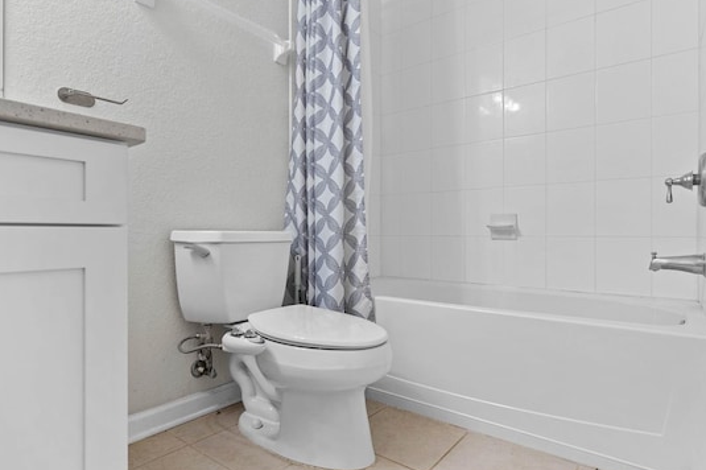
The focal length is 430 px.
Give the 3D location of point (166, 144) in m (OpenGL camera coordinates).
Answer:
(-0.67, 0.33, -1.52)

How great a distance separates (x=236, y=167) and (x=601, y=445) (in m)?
1.58

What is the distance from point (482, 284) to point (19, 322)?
1.97 m

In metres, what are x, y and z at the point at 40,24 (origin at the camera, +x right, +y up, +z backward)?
(-0.90, 0.61, -1.20)

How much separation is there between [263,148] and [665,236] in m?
1.69

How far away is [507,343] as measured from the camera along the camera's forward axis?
148cm

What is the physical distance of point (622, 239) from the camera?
1.84m

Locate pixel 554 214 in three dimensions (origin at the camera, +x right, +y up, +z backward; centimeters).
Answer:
(93, 10, -202)

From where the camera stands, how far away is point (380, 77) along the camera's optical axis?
263 cm

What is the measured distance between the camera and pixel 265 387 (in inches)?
57.4

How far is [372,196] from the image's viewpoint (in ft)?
8.49

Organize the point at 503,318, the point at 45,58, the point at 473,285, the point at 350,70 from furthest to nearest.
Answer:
1. the point at 473,285
2. the point at 350,70
3. the point at 503,318
4. the point at 45,58

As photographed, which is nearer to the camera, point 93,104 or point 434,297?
point 93,104

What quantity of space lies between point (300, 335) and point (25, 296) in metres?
0.73

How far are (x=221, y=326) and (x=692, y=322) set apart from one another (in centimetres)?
161

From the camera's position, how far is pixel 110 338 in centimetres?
72

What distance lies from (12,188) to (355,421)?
3.53ft

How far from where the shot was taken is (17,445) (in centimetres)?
62

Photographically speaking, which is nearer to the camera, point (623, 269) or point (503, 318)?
point (503, 318)

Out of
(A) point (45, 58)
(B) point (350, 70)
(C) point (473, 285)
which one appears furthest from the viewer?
(C) point (473, 285)

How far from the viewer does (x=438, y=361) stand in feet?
5.37

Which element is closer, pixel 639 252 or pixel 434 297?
pixel 639 252

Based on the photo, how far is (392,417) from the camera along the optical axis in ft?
5.46
